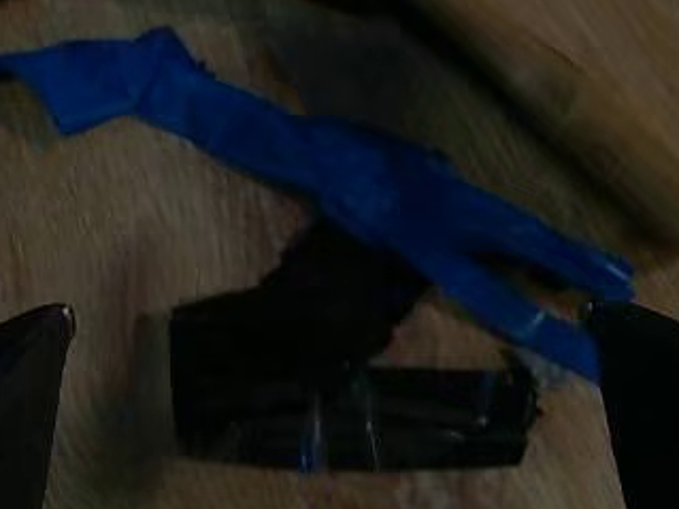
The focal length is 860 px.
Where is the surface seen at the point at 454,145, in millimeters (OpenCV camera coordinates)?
(28, -27, 218)

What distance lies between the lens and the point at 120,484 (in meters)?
0.189

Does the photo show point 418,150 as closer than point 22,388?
No

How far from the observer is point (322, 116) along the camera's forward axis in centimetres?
21.5

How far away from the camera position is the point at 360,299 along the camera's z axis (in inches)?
7.84

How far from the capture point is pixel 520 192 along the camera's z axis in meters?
0.214

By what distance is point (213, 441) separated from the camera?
0.622 ft

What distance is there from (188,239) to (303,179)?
0.103 ft

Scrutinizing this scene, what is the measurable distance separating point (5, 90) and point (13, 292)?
0.182 ft

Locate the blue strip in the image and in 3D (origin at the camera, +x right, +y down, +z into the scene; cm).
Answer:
(286, 141), at (-1.3, -2.8, 21.1)

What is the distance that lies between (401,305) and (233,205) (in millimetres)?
48

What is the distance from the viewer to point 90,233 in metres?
0.207

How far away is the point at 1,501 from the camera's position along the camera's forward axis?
8.2cm

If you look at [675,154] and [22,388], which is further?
[675,154]

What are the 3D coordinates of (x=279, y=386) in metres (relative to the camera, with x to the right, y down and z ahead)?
(-0.014, 0.029, 0.191)

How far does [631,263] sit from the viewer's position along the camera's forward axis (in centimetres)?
20.8

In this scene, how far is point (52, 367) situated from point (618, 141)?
0.150 m
